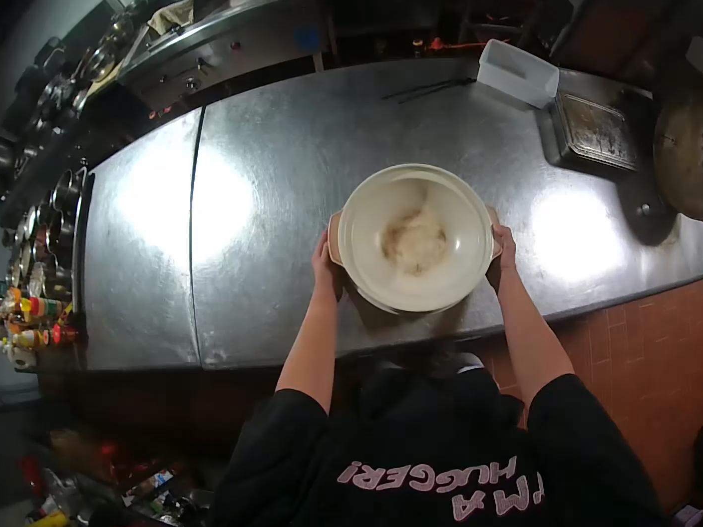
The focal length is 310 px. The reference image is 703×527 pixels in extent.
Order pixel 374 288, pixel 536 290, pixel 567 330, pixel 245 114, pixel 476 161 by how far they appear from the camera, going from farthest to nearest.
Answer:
pixel 567 330
pixel 245 114
pixel 476 161
pixel 536 290
pixel 374 288

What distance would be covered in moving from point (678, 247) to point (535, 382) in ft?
2.722

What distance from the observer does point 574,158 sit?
631 millimetres

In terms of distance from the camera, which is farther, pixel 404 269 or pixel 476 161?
pixel 476 161

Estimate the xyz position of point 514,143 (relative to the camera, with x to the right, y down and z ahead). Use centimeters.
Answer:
(41.2, -32.6, 67.7)

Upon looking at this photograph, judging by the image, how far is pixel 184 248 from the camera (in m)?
0.726

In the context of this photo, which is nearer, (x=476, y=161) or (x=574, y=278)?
(x=574, y=278)

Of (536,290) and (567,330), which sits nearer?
(536,290)

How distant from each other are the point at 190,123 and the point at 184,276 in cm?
48.5

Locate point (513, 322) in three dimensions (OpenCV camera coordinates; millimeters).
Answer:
(261, 93, 440)

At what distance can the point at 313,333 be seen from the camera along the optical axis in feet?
1.625

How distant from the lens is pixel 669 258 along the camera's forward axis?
0.543 metres

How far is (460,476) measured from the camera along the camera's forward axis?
0.812ft

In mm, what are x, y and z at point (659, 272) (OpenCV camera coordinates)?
(880, 0, 548)

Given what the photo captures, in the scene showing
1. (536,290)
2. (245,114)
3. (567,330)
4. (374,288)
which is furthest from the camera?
(567,330)

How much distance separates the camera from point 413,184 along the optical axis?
1.892 ft

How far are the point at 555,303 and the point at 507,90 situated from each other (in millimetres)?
614

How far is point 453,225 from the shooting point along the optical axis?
566mm

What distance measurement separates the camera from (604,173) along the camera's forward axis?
23.97 inches

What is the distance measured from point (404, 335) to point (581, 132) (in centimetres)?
70.9

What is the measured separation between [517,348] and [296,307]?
44.1 cm

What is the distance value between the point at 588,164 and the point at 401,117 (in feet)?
1.726

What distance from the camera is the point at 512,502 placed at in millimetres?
183
